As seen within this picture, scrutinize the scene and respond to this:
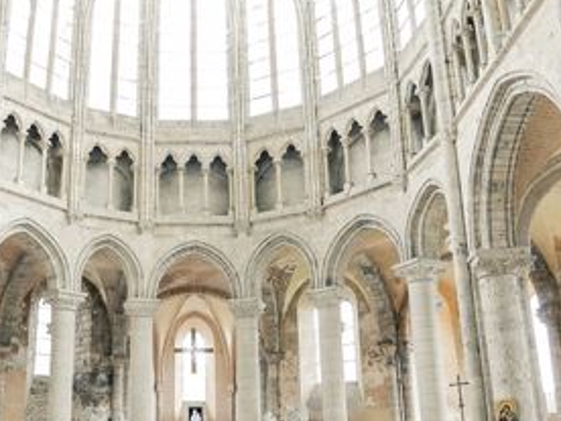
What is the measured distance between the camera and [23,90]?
74.5 ft

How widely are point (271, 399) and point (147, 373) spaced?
283 inches

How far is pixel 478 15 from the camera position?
715 inches

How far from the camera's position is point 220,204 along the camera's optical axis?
25049 mm

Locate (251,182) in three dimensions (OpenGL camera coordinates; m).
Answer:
(-1.13, 1.00, -25.22)

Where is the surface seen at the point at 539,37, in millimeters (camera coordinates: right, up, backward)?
(5051, 3402, -14919)

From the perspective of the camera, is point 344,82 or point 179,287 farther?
point 179,287

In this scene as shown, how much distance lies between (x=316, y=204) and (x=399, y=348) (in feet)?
23.2

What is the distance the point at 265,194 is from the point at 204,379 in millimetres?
11564

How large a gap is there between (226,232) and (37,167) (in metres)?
6.83

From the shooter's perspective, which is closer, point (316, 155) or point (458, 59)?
point (458, 59)

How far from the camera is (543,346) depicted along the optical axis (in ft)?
78.3

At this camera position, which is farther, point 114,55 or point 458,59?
point 114,55

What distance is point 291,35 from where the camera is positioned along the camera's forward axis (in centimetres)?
2663

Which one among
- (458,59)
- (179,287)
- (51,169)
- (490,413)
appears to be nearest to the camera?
(490,413)

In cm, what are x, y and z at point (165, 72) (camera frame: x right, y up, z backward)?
(-443, 523, -2651)

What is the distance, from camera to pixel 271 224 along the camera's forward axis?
24357mm

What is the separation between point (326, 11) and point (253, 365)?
12920 mm

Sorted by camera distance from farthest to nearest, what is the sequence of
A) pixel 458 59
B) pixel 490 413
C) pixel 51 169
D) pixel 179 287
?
1. pixel 179 287
2. pixel 51 169
3. pixel 458 59
4. pixel 490 413

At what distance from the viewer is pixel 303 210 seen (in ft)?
78.8

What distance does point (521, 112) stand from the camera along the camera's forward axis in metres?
16.8

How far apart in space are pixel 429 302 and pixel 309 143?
22.7 feet

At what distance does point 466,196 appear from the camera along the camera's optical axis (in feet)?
59.2
